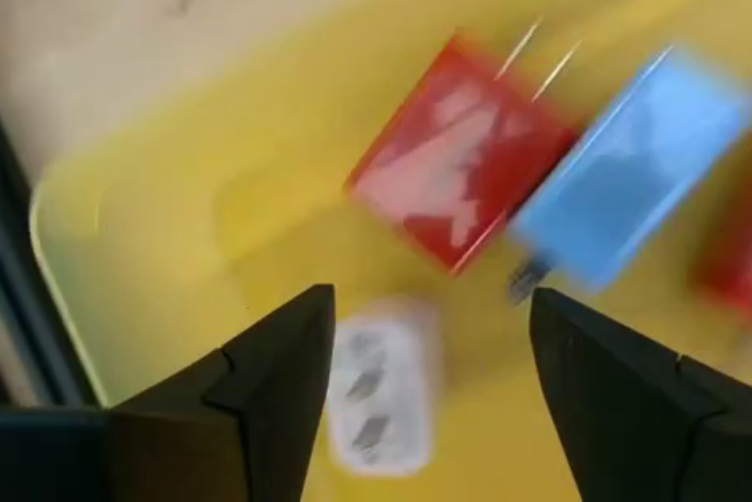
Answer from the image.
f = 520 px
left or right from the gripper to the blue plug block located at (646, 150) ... right
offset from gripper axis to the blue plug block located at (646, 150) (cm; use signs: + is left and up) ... [-5.2, 2.9]
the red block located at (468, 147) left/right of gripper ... right
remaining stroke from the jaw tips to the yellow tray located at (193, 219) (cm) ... 9.1
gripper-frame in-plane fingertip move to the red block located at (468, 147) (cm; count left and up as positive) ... [-1.4, 2.4]
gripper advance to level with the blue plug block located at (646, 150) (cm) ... 2.3
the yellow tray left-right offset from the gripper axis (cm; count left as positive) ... 8.3
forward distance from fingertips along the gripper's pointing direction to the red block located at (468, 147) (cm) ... 4.9
